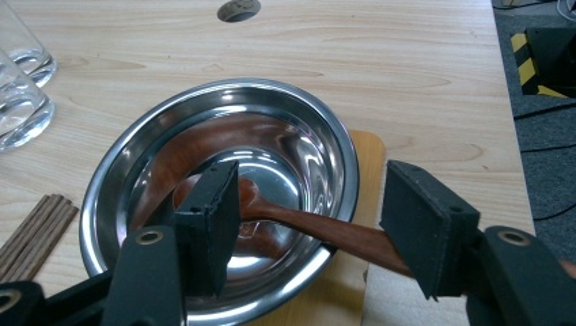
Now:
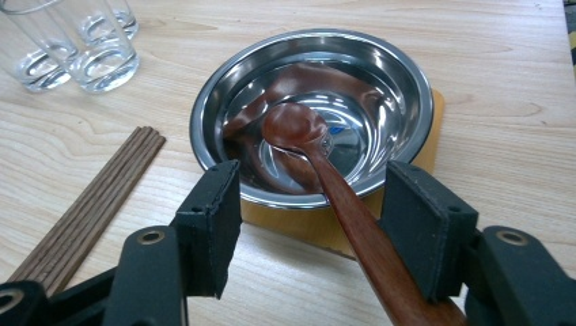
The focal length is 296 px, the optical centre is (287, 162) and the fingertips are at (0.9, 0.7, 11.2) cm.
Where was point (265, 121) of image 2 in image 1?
[176, 196]
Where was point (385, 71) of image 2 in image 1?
[303, 120]
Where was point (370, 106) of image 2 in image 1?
[295, 157]
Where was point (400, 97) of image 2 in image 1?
[320, 145]
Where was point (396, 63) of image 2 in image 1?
[311, 111]
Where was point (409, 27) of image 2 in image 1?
[348, 60]
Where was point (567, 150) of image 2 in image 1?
[509, 199]
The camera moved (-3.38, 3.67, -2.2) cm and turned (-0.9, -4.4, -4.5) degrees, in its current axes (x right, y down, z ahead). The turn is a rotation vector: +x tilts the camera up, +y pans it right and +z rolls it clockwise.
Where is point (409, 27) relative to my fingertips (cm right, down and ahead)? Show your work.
In image 1: (348, 60)
Lens distortion: small
Without the rotation = (348, 60) rotated by (0.9, 4.4, 4.5) degrees = (381, 59)
Parallax in y = 59 − 27 = 32 px
Pixels from centre = 59 − 162 = -103 px
Depth = (focal length × move down − pixels from centre × move ahead) / parallax = (296 × 3.67 − (-103) × (-2.2)) / 32 = (1086.32 − 226.6) / 32 = 859.72 / 32 = 26.9 cm
Right of the camera ≈ 11.3 cm
Down from the camera ≈ -12.4 cm
Offset = (right, down, depth) − fingertips = (11.3, -12.4, 26.9) − (0.9, 0.7, 11.2) = (10.4, -13.1, 15.7) cm
If I closed now, would that point be between the fingertips? no
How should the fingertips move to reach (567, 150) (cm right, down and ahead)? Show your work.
In image 1: (509, 199)
Lens distortion: small
Without the rotation = (509, 199) rotated by (0.9, 4.4, 4.5) degrees = (542, 216)
Parallax in y = 216 − 150 = 66 px
Pixels from centre = 216 − 162 = 54 px
Depth = (focal length × move down − pixels from centre × move ahead) / parallax = (296 × 3.67 − 54 × (-2.2)) / 66 = (1086.32 − (-118.8)) / 66 = 1205.12 / 66 = 18.3 cm
Right of the camera ≈ 17.5 cm
Down from the camera ≈ -0.8 cm
Offset = (right, down, depth) − fingertips = (17.5, -0.8, 18.3) − (0.9, 0.7, 11.2) = (16.6, -1.5, 7.1) cm
If I closed now, would that point be between the fingertips? no
